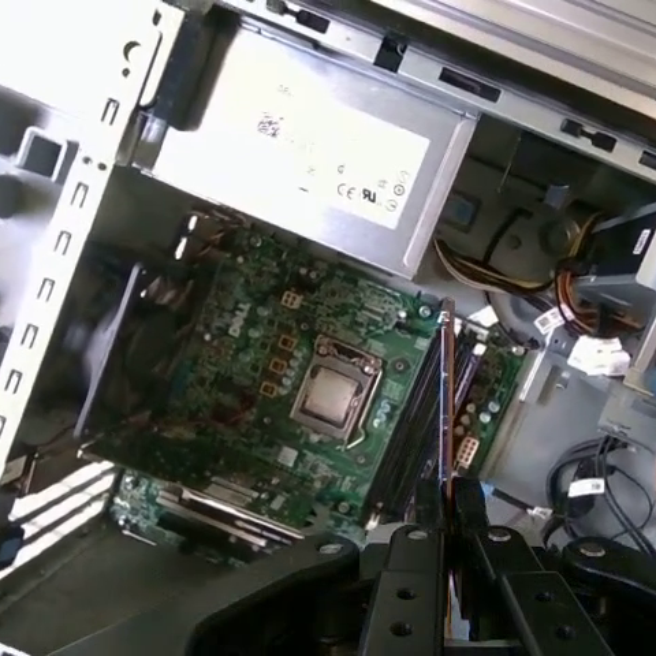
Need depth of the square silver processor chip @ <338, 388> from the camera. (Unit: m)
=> 0.389 meters or so.
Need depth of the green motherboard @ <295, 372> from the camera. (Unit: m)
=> 0.393 meters or so.
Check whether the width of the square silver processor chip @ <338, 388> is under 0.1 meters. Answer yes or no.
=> yes
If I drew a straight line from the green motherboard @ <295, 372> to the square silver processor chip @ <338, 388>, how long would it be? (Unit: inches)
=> Estimated: 1.3 inches.
